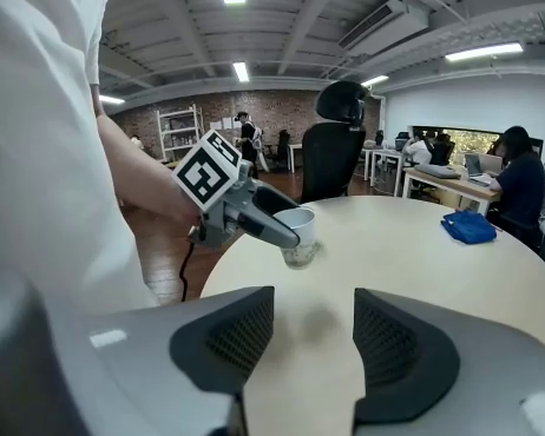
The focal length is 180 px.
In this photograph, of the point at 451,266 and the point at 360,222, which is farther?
the point at 360,222

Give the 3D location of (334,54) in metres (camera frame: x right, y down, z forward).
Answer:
(1.201, -3.663, 2.886)

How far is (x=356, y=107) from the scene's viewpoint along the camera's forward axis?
64.0cm

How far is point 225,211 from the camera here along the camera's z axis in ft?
0.785

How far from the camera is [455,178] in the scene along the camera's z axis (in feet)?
2.875

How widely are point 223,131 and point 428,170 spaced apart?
192.07 inches

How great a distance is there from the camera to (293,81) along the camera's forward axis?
4151 millimetres

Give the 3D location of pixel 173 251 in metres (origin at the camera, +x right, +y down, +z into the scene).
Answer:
(-1.106, 0.380, 1.954)

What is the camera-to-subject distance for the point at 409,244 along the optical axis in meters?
0.420

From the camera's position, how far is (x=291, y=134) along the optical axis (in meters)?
4.888

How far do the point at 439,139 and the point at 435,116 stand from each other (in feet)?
6.317

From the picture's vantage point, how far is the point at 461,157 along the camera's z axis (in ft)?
7.435

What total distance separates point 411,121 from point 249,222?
5444 millimetres

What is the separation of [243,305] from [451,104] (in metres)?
4.874

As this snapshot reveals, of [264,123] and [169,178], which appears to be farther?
[264,123]

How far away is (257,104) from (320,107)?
15.553 ft

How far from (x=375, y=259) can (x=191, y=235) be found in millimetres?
413

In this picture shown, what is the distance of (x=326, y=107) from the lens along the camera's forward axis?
25.10 inches

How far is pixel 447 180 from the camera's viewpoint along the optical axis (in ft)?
2.844

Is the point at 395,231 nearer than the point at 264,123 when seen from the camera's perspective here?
Yes

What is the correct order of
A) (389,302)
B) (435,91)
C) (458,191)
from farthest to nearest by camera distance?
(435,91), (458,191), (389,302)

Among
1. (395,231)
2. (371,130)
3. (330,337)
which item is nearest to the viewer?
(330,337)

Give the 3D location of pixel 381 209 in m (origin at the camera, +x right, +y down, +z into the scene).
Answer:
(0.445, -0.031, 0.642)
